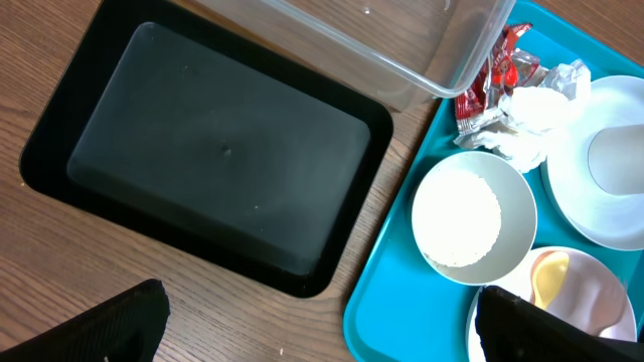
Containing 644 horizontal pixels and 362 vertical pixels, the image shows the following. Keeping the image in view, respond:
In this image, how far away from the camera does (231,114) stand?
31.5cm

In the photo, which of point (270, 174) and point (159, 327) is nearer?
point (159, 327)

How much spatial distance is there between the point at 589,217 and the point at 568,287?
0.080 meters

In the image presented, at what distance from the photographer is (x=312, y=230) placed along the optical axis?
32.0 centimetres

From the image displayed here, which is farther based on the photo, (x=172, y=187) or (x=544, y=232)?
(x=544, y=232)

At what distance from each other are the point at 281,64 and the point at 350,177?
0.126 meters

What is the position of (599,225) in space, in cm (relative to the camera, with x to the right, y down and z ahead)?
(30.3, 4.8, 35.6)

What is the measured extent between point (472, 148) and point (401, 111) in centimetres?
7.8

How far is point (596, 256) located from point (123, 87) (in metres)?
0.520

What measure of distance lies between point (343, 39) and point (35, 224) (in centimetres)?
31.4

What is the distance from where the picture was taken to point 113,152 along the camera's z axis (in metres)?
0.301

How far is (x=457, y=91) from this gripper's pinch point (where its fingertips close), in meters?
0.201

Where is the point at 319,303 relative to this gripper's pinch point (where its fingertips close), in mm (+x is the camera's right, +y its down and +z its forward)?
(-3, 85, 226)

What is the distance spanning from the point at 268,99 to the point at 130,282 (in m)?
0.215

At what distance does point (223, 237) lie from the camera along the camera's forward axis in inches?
12.21

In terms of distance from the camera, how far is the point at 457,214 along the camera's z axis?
0.329m

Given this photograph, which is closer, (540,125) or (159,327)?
(159,327)

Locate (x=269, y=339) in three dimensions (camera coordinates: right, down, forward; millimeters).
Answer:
(-52, 152, 315)

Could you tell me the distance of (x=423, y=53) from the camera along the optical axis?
344 mm

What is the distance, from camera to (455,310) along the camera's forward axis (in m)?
0.335

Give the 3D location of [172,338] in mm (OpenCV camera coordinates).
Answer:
(-141, 146, 304)

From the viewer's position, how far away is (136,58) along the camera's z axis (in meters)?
0.306

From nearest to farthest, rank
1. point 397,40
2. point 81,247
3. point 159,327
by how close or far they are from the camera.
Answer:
point 159,327 < point 81,247 < point 397,40

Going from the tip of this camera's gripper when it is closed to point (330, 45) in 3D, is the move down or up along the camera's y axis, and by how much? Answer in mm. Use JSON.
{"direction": "up", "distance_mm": 140}

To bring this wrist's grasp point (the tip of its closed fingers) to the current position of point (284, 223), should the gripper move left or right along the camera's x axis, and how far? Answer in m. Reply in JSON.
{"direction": "left", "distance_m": 0.037}

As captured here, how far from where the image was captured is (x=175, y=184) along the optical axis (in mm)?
307

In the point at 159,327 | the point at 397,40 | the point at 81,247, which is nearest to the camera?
the point at 159,327
